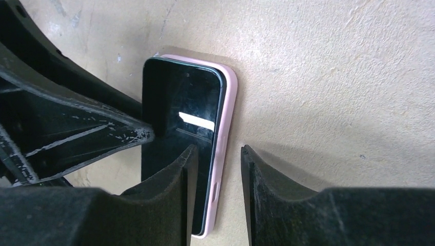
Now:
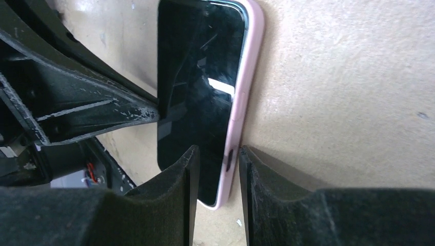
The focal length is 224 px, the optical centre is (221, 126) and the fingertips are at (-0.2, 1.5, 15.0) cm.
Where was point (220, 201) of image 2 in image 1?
[207, 229]
